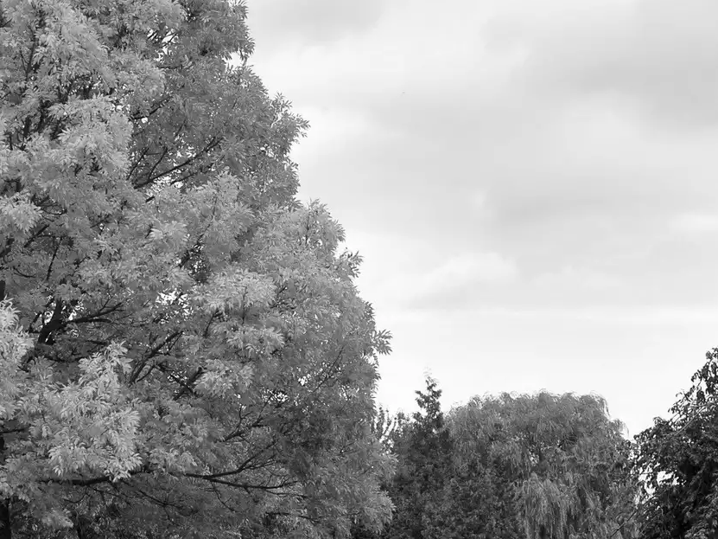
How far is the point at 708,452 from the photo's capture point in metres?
18.7

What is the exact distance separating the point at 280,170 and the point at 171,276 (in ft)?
12.5

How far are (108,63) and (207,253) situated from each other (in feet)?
7.64

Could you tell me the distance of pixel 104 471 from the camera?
13.5 meters

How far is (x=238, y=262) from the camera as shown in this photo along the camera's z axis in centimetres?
1549

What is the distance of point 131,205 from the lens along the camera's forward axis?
15.1 m

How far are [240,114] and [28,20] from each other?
3.13 metres

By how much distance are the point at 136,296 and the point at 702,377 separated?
346 inches

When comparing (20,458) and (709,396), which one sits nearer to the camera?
(20,458)

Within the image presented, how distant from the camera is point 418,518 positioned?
3618cm

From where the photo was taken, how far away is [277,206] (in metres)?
17.1

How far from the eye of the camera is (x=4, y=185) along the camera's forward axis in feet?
48.0

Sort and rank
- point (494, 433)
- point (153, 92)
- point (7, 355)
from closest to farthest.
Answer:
1. point (7, 355)
2. point (153, 92)
3. point (494, 433)

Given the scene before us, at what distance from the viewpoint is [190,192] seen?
1530 cm

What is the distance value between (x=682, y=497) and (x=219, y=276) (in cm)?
796

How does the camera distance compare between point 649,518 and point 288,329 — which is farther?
point 649,518

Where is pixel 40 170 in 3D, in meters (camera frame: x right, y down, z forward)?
(-3.26, -1.01, 14.03)

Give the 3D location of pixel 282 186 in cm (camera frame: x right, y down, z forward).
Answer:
(-98, -107, 1787)

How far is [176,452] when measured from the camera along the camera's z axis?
1420cm

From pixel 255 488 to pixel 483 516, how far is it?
68.0 feet

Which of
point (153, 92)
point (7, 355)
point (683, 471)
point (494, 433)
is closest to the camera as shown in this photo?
point (7, 355)

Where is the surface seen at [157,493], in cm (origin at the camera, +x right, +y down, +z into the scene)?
(-235, 262, 1606)

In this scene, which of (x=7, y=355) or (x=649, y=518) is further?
(x=649, y=518)
